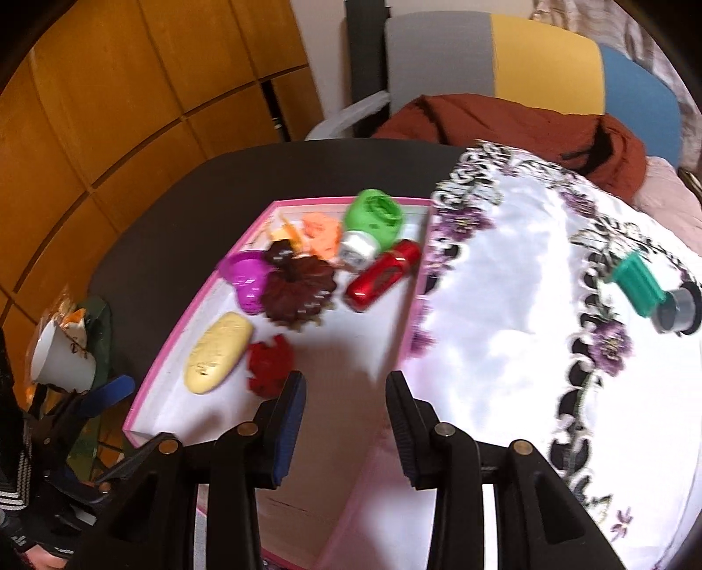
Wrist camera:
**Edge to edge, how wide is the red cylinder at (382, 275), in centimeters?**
2.4

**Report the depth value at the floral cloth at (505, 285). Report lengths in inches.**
7.7

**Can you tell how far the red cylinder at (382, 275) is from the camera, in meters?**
0.199

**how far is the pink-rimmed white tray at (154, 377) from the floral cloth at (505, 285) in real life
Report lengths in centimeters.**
31.0

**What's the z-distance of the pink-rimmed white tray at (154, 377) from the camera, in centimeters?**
18.6

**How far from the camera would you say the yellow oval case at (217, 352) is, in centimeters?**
18.6

